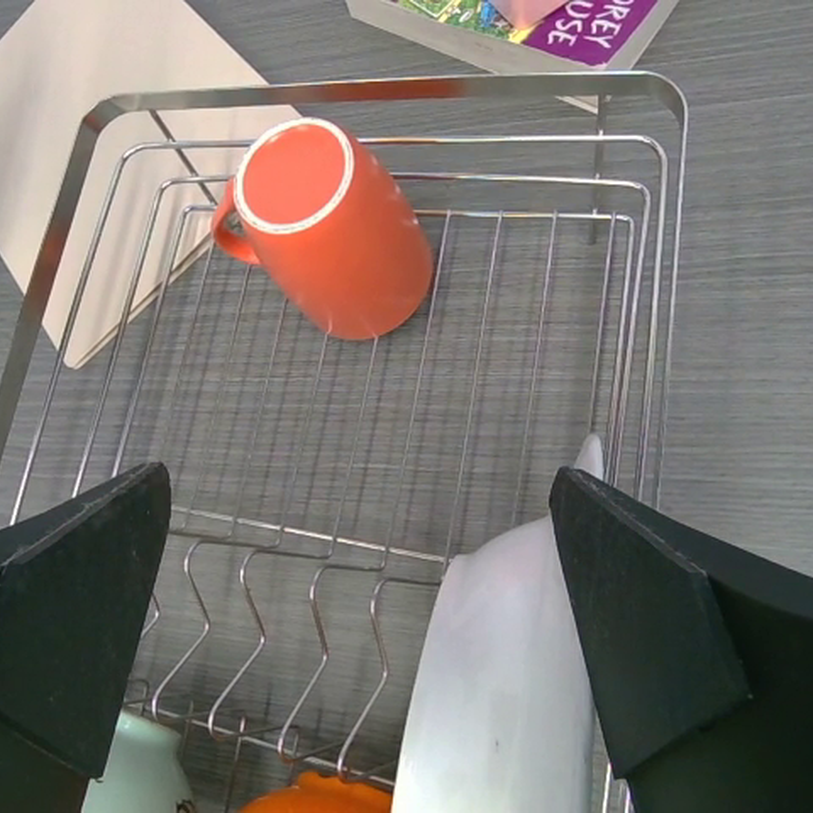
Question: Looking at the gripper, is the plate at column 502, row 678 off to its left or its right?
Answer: Right

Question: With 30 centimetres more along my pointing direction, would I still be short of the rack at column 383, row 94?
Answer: No

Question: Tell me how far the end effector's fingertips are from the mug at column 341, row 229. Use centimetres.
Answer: Roughly 16.7 centimetres

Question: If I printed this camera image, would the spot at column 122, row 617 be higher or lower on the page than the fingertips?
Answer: Lower

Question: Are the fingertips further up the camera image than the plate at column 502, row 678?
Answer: Yes

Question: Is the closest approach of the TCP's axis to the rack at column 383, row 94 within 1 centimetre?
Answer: No

